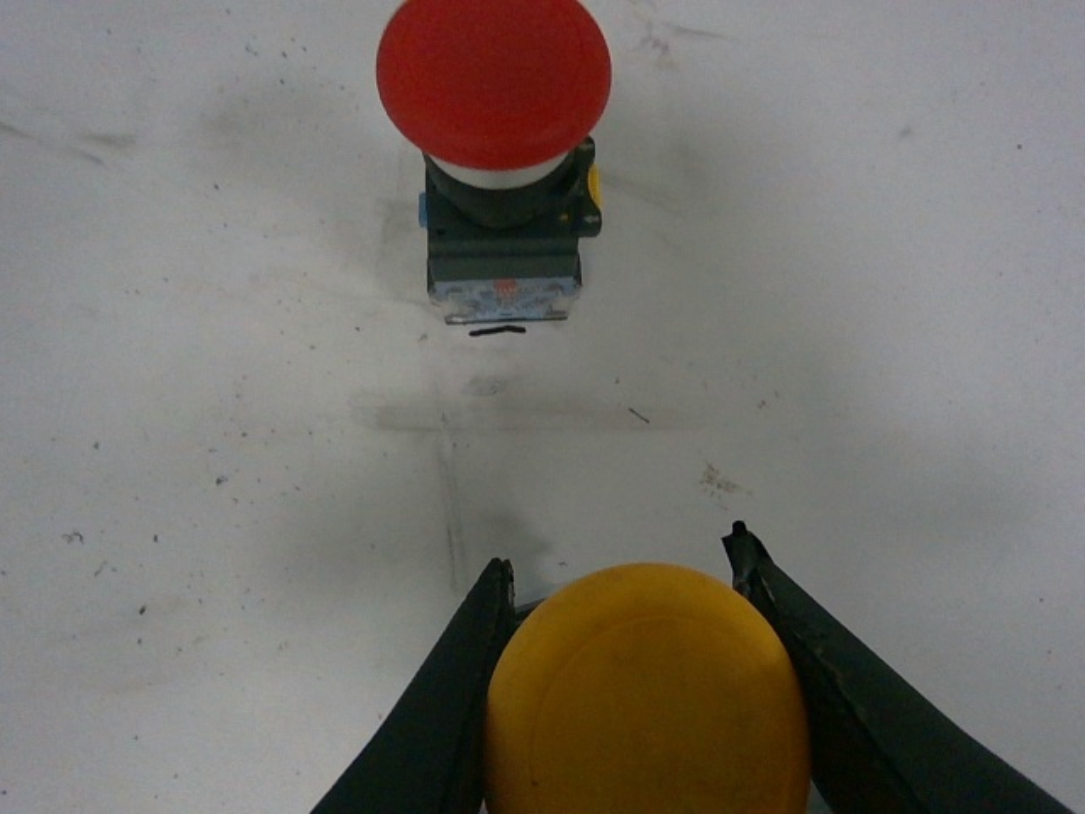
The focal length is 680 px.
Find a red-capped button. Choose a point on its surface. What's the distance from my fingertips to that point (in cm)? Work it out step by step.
Where the fingertips would meet: pixel (596, 567), depth ≈ 10.0 cm
Red-capped button: pixel (492, 83), depth ≈ 10.9 cm
Forward = object depth − fingertip depth = 10.9 − 10.0 = 0.9 cm
Right of the fingertips ≈ -1.6 cm
Down from the fingertips ≈ -7.6 cm
Straight-line distance = √(forward² + right² + down²) = √(0.9² + (-1.6)² + (-7.6)²) = 7.8 cm
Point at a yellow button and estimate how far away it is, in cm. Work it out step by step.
Location: (646, 696)
Edge pixels: (490, 689), (799, 689)
Apparent span = 799 − 490 = 309 px
True span ≈ 3.5 cm
Depth = focal length × true span / apparent span = 680 × 3.5 / 309 = 7.7 cm
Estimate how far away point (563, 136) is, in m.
0.110
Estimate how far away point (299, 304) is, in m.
0.176
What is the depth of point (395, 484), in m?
0.165
